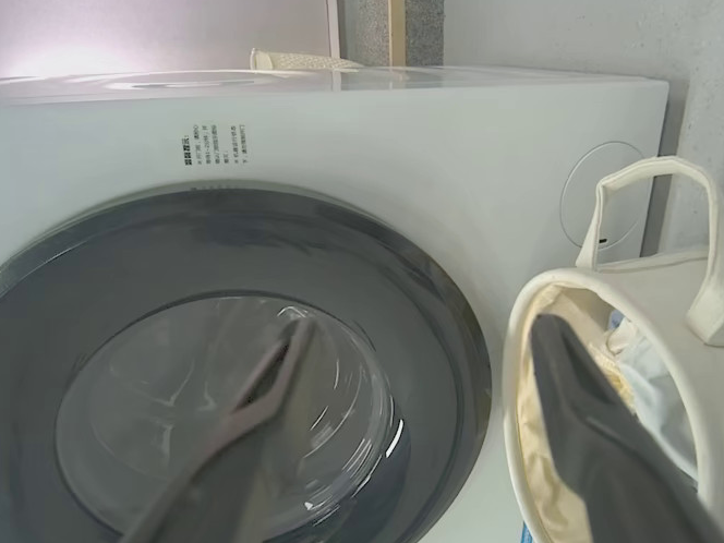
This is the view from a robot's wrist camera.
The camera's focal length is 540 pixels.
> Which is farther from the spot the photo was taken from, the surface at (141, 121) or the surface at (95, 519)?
The surface at (95, 519) lies farther out.
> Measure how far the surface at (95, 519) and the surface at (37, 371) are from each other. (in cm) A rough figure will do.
Looks like 17 centimetres.
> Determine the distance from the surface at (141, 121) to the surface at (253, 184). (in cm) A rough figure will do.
approx 9 centimetres
